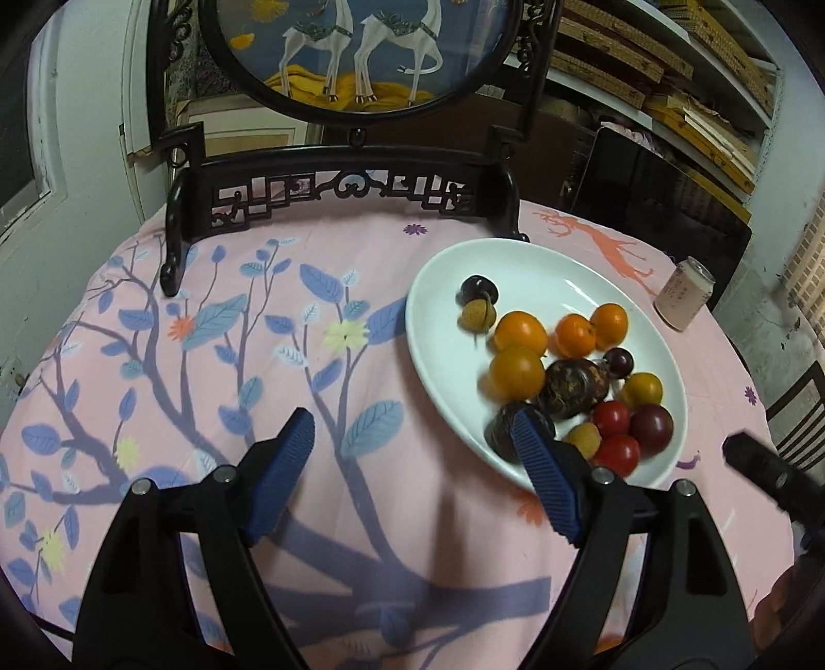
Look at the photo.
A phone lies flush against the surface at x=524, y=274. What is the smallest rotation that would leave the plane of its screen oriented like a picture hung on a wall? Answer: 63°.
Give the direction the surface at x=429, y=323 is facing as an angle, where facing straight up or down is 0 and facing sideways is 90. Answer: 45°.
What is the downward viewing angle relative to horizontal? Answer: 47°.
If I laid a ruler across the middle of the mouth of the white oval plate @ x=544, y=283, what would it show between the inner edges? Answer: 9.8 inches.
